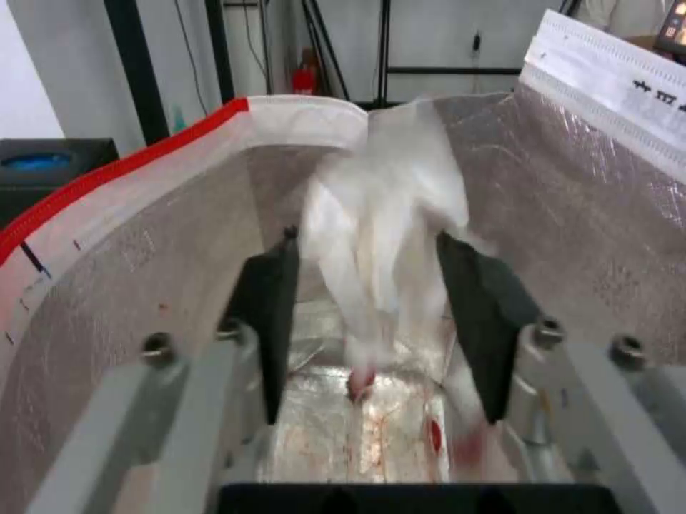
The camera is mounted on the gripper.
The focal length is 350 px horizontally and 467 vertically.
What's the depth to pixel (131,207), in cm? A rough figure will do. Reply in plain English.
Looking through the camera, pixel (131,207) is about 22 centimetres away.
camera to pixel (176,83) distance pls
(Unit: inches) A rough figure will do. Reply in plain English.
Measured from the camera, pixel (176,83) is 37 inches away.
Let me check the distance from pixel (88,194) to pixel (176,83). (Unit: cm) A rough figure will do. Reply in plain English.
Pixel (176,83) lies at a distance from pixel (88,194) of about 88 centimetres.
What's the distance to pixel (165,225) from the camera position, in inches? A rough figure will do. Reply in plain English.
Pixel (165,225) lies at roughly 9 inches from the camera.
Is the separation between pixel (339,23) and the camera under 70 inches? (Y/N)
N
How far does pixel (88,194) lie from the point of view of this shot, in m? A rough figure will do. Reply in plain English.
Measured from the camera, pixel (88,194) is 0.20 metres away.
